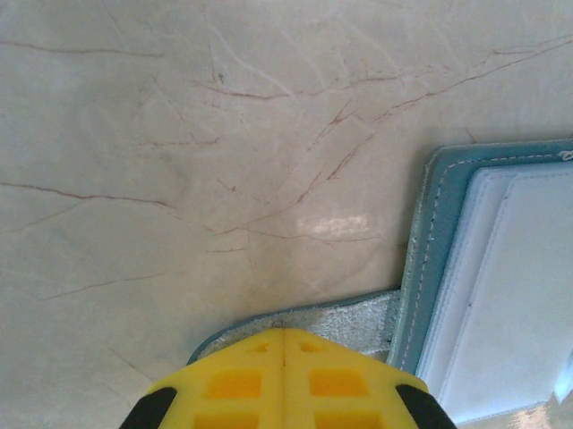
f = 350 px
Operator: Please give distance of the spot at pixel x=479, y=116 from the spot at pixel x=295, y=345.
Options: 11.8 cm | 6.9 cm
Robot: 6.9 cm
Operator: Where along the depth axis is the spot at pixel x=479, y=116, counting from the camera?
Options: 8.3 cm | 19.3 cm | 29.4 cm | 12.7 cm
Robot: 8.3 cm
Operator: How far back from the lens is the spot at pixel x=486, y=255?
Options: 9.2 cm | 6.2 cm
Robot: 9.2 cm
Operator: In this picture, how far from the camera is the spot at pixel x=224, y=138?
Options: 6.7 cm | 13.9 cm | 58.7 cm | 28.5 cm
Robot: 6.7 cm
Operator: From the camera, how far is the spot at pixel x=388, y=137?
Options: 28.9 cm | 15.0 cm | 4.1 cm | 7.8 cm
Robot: 7.8 cm
